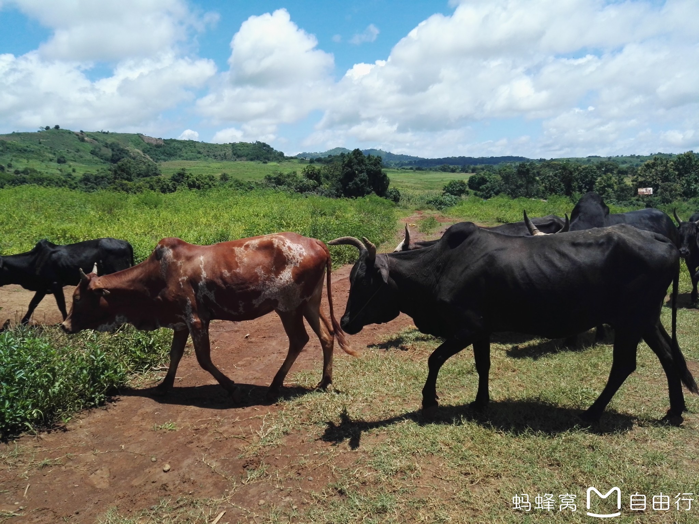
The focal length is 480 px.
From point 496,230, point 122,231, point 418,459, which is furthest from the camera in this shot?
point 122,231

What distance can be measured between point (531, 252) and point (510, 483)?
2.11m

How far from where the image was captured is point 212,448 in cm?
448

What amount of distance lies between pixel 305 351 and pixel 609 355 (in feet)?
14.1

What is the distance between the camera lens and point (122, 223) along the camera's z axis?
17.6 metres

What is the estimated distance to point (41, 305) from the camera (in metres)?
9.88

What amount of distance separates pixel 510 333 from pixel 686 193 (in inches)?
1687

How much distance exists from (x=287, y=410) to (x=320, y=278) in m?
1.59

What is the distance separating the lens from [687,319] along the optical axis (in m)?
8.58

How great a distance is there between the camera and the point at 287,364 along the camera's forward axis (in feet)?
18.7

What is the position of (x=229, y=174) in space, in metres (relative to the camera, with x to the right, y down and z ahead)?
(-19.44, -14.23, 77.81)

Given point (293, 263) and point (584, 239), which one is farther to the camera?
point (293, 263)

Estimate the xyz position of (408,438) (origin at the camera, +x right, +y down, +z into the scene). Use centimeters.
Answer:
(53, 161, 436)

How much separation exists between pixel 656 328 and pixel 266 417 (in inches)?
157

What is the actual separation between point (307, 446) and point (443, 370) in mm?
2376

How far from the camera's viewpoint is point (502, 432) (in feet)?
14.5

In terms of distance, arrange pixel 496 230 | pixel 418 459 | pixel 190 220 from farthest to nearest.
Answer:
pixel 190 220
pixel 496 230
pixel 418 459

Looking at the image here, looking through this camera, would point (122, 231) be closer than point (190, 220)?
Yes

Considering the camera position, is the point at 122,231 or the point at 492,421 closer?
the point at 492,421

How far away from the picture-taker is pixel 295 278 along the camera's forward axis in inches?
222

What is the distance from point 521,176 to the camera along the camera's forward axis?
173ft

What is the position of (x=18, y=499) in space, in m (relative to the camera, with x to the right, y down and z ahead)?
(-2.61, 1.88, 3.79)

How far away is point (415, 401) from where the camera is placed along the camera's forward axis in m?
5.30
